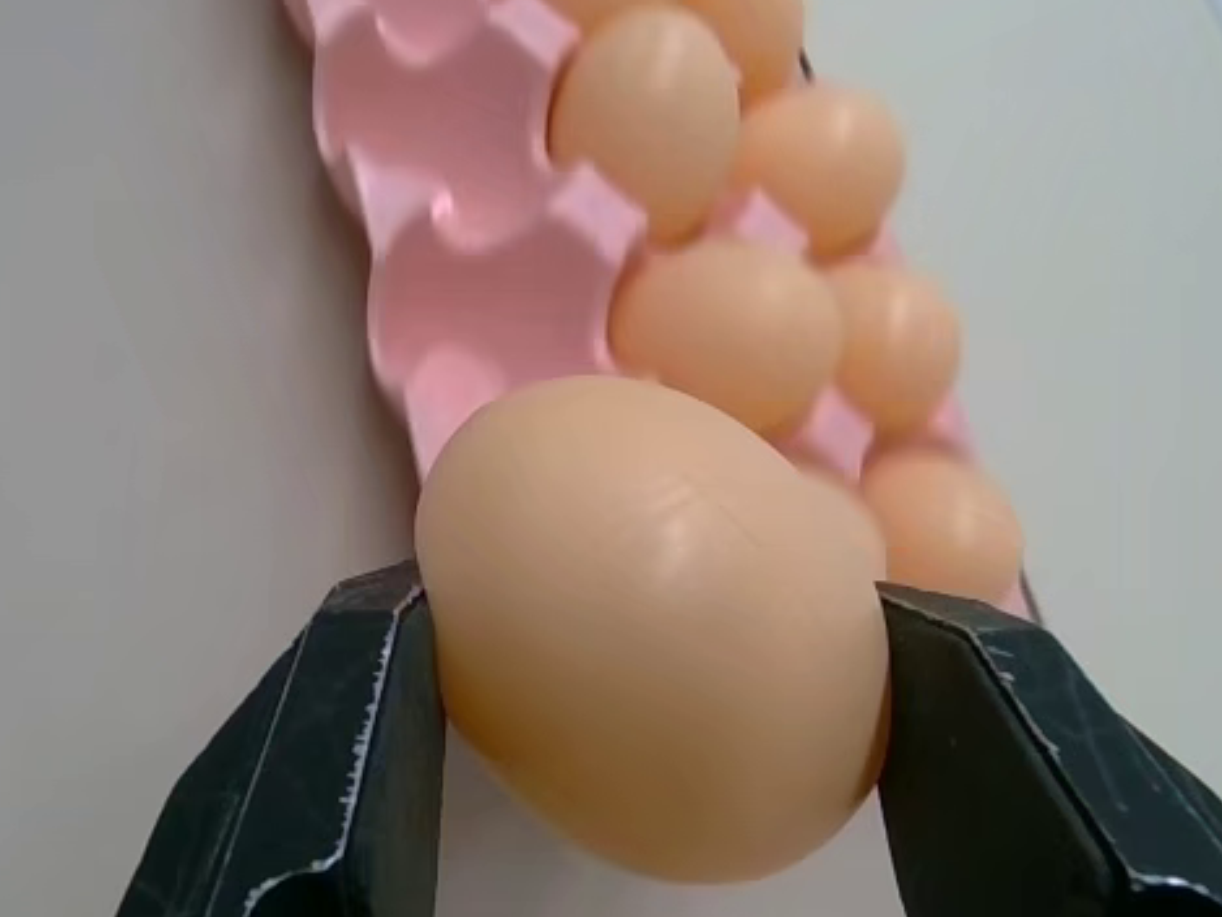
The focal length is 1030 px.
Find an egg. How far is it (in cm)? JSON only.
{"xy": [655, 621], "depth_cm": 8.2}
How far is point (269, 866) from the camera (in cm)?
6.0
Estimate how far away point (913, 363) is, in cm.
21.0
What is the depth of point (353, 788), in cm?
6.4
